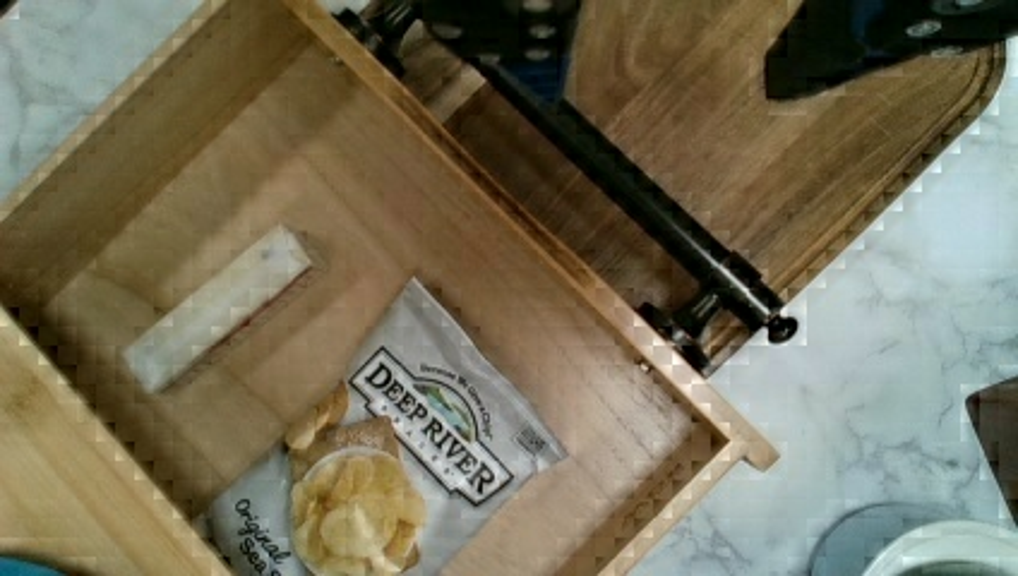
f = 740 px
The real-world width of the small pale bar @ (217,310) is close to three centimetres.
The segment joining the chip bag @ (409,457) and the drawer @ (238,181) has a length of twenty-one centimetres.
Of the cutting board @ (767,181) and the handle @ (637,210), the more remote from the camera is the cutting board.
